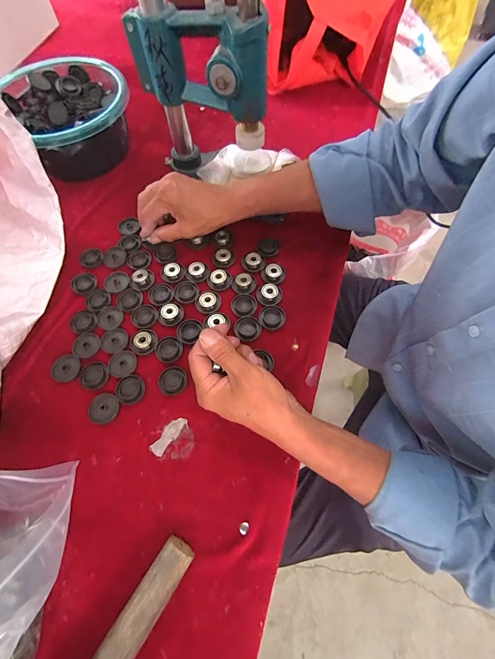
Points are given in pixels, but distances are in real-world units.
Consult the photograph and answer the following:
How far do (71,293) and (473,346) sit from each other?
18.53 inches

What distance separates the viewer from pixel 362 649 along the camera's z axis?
2.482ft

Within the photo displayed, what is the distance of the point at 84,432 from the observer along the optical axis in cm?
33.0

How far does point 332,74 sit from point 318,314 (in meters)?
0.546

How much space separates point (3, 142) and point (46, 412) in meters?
0.363

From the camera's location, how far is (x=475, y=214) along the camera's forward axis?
0.281 metres

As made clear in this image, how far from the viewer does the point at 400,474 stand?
28.2 cm

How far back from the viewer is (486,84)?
0.845 ft

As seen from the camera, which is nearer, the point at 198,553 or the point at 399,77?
the point at 198,553

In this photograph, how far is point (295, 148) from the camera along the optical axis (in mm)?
590

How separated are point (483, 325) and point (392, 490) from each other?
17.2cm

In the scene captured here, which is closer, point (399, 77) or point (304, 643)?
point (304, 643)

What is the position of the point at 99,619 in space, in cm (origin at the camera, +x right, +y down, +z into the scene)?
(-12.6, 24.8, 25.9)

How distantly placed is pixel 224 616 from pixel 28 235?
51.9cm

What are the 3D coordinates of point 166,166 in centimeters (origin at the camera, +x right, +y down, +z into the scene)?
(-13.2, -26.7, 49.6)

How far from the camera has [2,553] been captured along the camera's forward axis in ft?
0.825

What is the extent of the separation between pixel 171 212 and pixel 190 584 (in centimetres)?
39.8

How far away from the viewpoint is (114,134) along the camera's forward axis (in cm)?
49.1

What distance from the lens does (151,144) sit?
54.9 cm

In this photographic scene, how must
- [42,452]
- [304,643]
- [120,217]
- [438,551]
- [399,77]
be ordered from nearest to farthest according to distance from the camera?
[438,551], [42,452], [120,217], [304,643], [399,77]

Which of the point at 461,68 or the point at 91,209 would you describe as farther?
the point at 91,209

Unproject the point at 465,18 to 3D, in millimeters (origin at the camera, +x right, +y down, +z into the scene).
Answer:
(998, -1427, 1389)

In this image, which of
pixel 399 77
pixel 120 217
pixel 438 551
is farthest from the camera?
pixel 399 77
